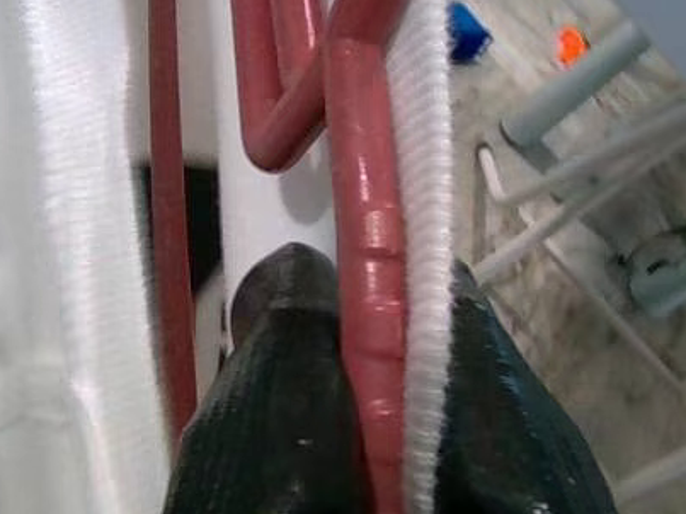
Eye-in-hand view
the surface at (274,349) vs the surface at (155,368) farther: The surface at (155,368).
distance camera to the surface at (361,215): 7 cm.
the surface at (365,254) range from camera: 7 cm.
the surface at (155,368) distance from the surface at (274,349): 4 cm.
